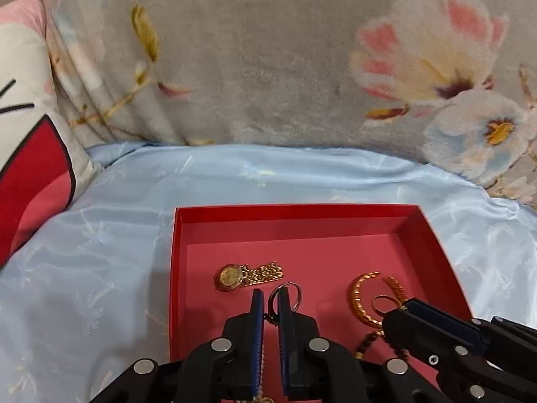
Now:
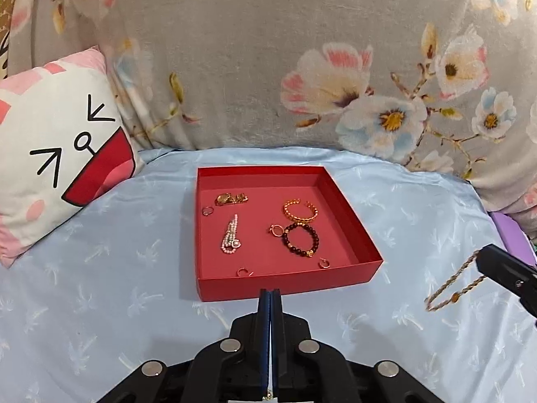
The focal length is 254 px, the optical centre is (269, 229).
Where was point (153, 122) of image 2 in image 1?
[110, 98]
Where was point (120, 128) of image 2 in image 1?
[46, 117]
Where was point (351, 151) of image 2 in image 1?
[434, 165]
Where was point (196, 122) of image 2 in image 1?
[183, 96]
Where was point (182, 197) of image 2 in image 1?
[151, 262]
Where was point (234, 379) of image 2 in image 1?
on the gripper
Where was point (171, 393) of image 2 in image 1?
on the gripper
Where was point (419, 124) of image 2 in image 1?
[524, 142]
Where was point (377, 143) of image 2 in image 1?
[470, 158]
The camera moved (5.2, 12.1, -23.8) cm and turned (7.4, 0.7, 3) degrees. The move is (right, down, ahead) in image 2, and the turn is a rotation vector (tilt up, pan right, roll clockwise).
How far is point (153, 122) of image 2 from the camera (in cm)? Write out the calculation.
In image 1: (110, 98)
Lens distortion: too large to triangulate
Depth ≈ 50.1 cm
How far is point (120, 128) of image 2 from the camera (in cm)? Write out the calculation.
In image 1: (46, 117)
Lens distortion: too large to triangulate
Depth ≈ 42.1 cm
